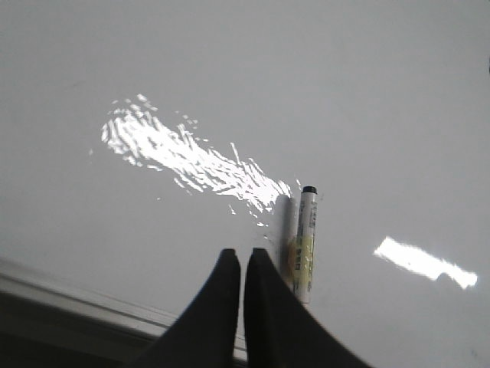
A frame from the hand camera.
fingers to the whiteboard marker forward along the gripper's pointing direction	8.5 inches.
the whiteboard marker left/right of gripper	Right.
